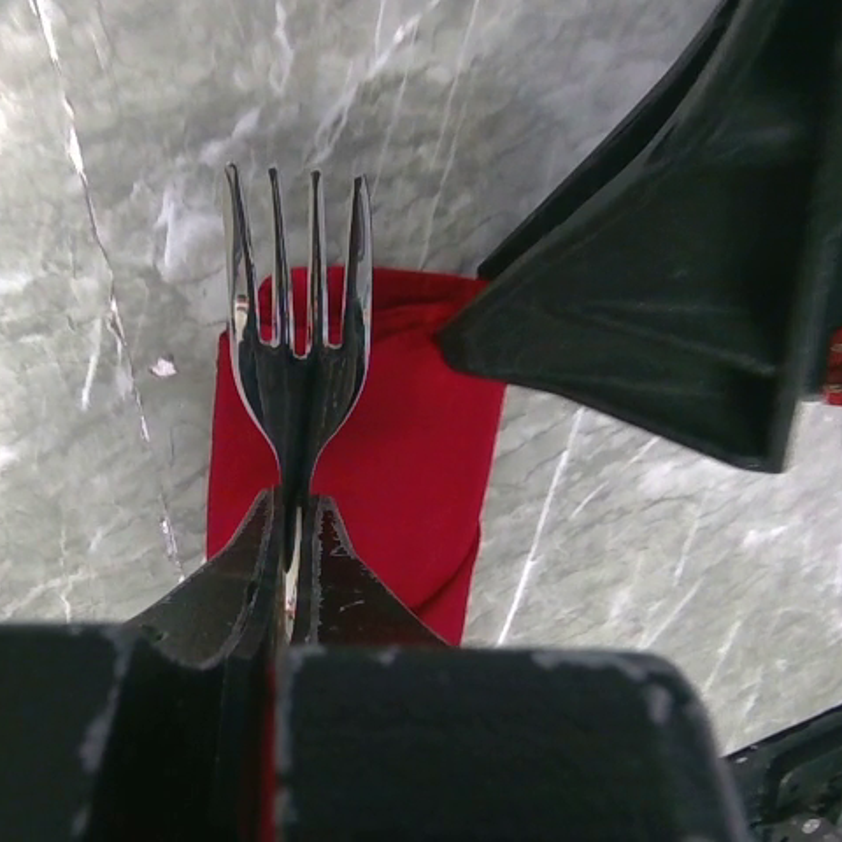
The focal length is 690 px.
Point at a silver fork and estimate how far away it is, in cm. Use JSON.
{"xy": [299, 390], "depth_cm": 13.3}
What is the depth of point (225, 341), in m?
0.184
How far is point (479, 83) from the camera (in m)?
0.184
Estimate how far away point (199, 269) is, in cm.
17.8
